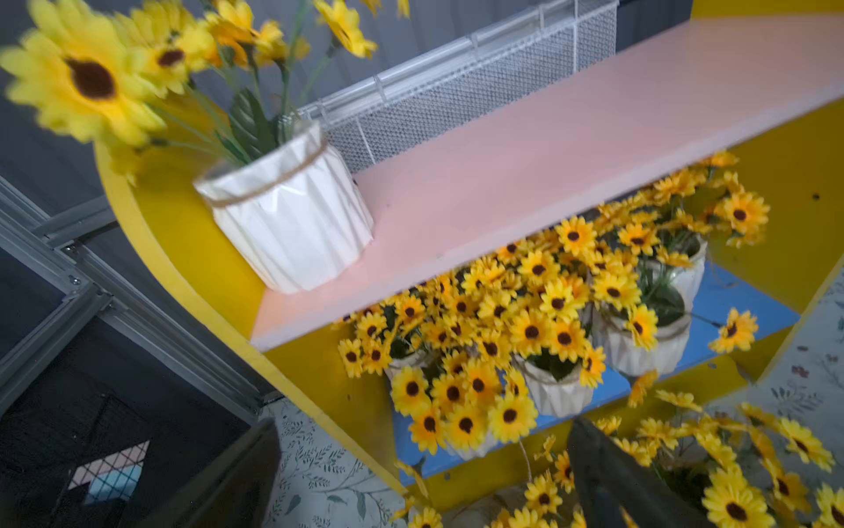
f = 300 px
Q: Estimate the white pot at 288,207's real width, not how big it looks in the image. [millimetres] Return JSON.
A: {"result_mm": 82}
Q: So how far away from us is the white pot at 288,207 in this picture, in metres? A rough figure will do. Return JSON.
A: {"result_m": 0.17}
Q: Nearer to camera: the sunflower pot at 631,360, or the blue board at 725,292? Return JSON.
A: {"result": "sunflower pot"}
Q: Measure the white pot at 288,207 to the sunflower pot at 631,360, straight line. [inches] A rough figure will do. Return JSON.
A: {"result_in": 14}
